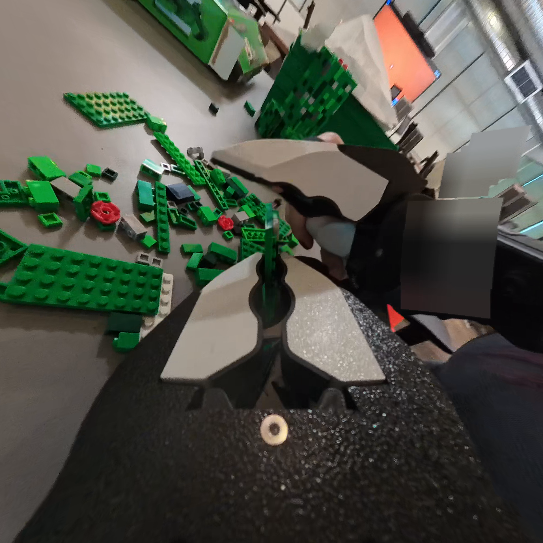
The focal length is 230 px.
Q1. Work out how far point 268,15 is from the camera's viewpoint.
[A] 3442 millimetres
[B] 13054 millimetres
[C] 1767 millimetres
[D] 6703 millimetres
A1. A

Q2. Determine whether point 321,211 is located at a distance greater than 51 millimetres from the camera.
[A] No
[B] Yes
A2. B

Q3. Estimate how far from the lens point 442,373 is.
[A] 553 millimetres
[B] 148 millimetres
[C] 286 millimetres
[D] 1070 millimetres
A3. C

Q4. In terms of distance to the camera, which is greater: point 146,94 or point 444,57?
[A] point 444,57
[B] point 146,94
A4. A

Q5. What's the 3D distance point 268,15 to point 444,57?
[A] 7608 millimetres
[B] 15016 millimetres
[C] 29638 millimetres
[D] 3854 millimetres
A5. D

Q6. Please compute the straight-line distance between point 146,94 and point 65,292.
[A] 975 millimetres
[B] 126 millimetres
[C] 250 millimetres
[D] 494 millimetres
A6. C

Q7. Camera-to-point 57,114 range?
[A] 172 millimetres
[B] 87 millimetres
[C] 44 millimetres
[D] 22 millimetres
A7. A

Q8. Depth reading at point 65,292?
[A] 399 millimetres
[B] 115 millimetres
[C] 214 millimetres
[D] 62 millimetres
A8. B

